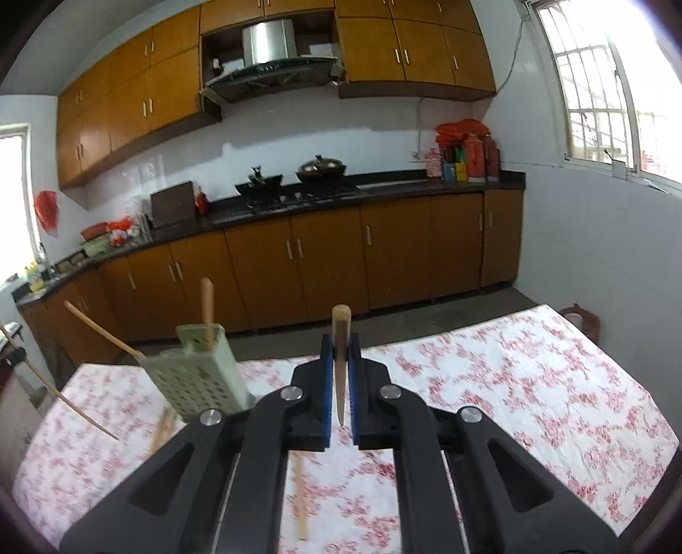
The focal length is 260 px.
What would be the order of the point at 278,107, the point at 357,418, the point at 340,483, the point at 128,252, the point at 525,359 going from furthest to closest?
the point at 278,107
the point at 128,252
the point at 525,359
the point at 340,483
the point at 357,418

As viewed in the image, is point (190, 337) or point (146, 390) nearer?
point (190, 337)

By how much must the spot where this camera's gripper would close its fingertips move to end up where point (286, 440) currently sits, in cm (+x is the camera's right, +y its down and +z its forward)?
(-1.6, 0.8, -6.7)

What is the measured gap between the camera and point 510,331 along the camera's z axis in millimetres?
430

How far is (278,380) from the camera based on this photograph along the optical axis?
40.7 cm

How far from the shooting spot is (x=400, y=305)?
5.649ft

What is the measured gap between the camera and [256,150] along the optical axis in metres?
1.66

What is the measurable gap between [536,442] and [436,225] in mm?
1357

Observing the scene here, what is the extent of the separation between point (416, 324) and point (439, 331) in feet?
0.50

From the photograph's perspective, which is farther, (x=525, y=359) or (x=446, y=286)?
(x=446, y=286)

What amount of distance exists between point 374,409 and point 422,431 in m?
0.02

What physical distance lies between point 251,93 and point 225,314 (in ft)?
4.93

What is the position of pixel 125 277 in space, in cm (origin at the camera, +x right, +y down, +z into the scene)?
(-144.1, -0.4, 132.6)

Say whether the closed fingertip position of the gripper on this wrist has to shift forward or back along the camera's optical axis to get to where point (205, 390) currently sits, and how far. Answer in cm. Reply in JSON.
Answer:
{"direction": "forward", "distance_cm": 16.2}

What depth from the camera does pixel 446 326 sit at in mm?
1437

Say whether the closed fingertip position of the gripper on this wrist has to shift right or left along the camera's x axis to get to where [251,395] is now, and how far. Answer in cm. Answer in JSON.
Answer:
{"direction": "left", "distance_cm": 14.0}

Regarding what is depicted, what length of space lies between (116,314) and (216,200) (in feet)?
3.89

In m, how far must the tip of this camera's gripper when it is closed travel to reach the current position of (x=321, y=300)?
1.43

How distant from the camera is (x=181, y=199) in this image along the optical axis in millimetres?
1664

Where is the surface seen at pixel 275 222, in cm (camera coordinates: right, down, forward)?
(-34.2, -29.4, 133.8)

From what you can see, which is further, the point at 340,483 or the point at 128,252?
the point at 128,252

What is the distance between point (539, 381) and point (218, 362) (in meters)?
0.47

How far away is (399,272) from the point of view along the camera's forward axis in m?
1.53

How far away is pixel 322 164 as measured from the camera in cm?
143.1

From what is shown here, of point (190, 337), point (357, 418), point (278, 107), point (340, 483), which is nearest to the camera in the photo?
point (357, 418)

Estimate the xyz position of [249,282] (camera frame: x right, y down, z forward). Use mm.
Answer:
(-523, 23, 1450)

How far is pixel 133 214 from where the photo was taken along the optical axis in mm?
1607
